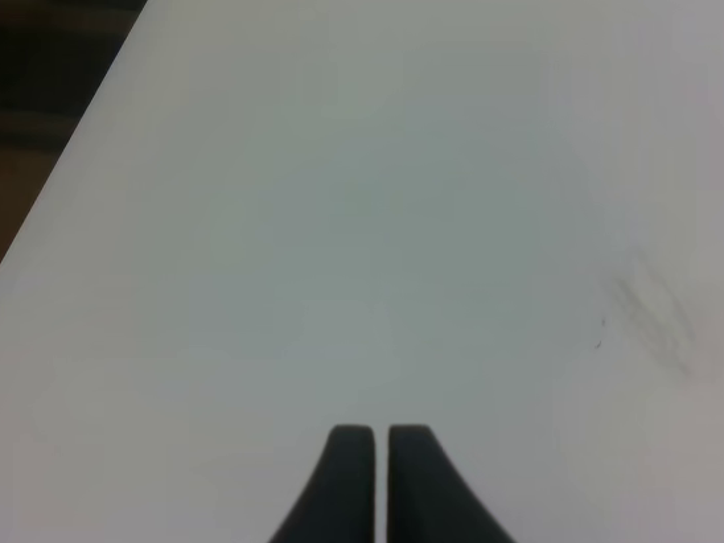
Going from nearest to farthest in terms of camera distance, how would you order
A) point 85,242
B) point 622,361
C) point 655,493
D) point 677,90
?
point 655,493 < point 622,361 < point 85,242 < point 677,90

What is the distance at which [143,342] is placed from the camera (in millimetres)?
403

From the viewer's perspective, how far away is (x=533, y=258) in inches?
16.65

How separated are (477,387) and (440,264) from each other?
0.071 m

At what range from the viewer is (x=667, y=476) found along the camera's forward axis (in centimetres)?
36.2

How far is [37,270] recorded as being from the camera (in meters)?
0.427

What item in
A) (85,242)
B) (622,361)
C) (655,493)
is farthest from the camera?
(85,242)

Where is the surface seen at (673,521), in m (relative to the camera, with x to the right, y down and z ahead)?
(0.135, 0.108, 0.352)

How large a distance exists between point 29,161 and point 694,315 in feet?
4.435

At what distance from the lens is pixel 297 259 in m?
0.426

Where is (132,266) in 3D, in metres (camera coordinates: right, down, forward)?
(-0.121, -0.003, 0.426)

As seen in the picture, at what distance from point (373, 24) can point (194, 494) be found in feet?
1.029

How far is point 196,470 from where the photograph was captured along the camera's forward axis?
0.369 meters

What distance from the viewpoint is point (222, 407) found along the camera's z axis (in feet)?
1.261

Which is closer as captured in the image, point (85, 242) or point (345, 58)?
point (85, 242)

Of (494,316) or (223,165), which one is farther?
(223,165)

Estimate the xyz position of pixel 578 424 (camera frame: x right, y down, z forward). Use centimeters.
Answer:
(10.1, 7.1, 37.5)

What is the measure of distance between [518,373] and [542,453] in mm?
40

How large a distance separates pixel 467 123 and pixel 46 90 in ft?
3.778

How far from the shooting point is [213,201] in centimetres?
44.7

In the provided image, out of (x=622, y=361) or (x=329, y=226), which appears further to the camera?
(x=329, y=226)

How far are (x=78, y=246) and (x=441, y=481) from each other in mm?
374

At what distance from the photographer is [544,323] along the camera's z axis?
403 mm
